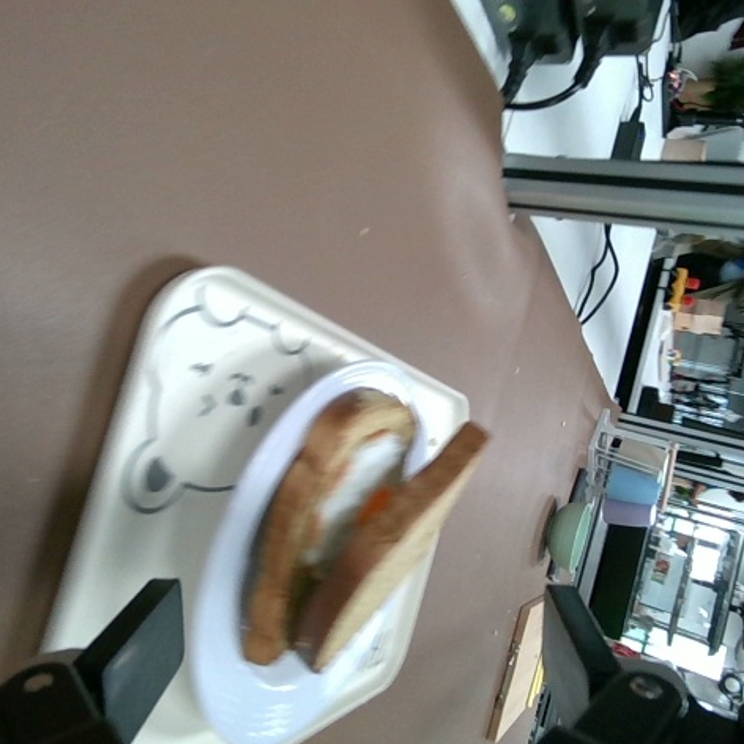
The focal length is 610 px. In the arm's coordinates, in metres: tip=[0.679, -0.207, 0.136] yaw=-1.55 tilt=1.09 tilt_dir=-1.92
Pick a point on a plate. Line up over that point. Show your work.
Plate: at (257, 705)
Going straight down, the gripper lands at: (55, 485)
Gap right in the image ≈ 0.067 m
Gap up in the image ≈ -0.184 m
Image right, in the arm's axes = (cos(yaw), sin(yaw)) = (cos(-1.55), sin(-1.55)) = (0.021, -1.000)
Image up, in the arm's axes = (-sin(yaw), cos(yaw)) = (1.000, 0.021)
Move = gap right · image right + gap up · image up = 0.067 · (0.021, -1.000) + (-0.184) · (1.000, 0.021) = (-0.183, -0.071) m
New position = tip + move = (0.679, -0.207) + (-0.183, -0.071) = (0.496, -0.278) m
Distance to move = √((-0.183)² + (-0.071)²) = 0.196 m
Lined up to begin with (within 0.02 m)? 0.196 ≥ 0.02, so no
